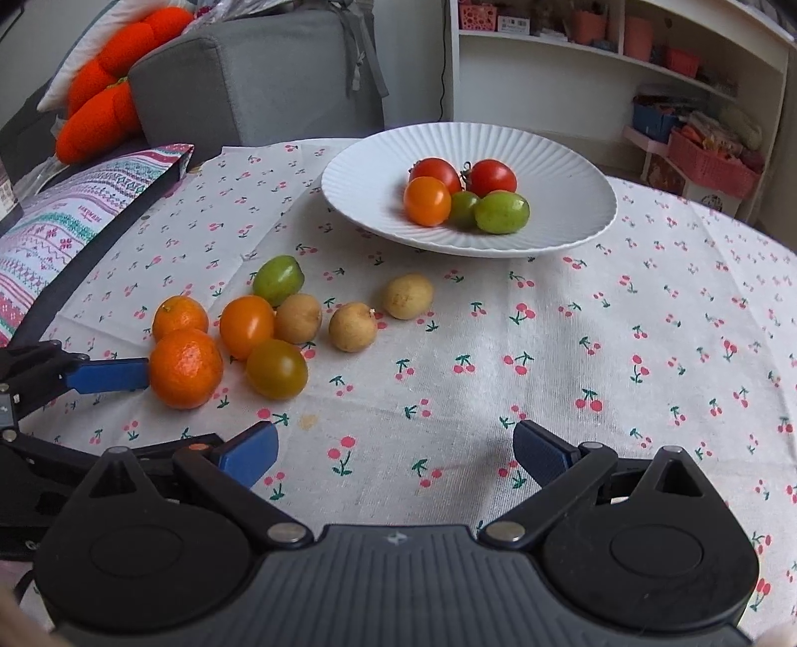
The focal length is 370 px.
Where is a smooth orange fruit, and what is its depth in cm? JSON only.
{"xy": [187, 365], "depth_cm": 15.8}
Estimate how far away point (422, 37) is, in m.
0.866
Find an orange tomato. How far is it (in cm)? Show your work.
Position in the image: (427, 198)
Endpoints: (403, 201), (451, 201)
Size in pixels = 451 - 403 = 48 px
True size ≈ 3.0 cm
Depth = focal length × true size / size in pixels = 370 × 3.0 / 48 = 23.1 cm
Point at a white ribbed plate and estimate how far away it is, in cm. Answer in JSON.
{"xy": [571, 198], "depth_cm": 23.6}
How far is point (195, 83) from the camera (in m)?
0.342
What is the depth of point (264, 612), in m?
0.035
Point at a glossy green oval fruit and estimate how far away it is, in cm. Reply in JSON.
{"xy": [280, 277], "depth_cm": 21.1}
